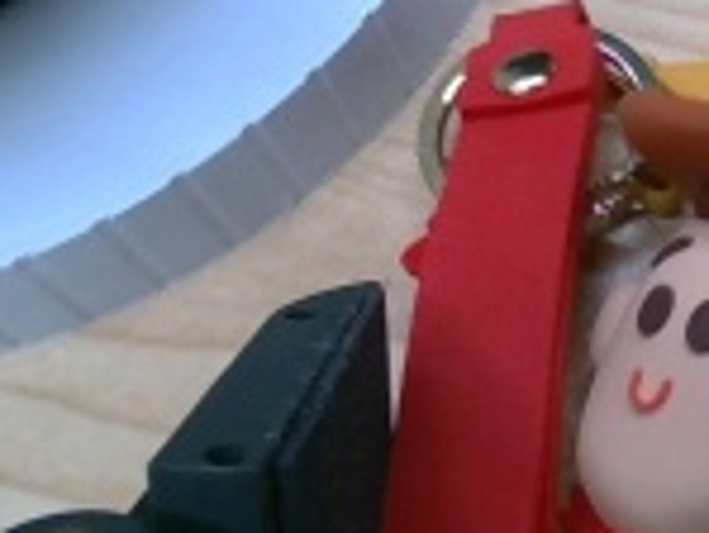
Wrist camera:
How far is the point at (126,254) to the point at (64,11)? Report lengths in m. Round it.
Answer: 0.04 metres.
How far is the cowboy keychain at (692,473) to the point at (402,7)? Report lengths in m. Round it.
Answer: 0.07 metres.
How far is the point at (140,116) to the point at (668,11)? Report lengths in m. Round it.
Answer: 0.07 metres.
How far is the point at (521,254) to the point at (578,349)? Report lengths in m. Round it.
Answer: 0.02 metres.
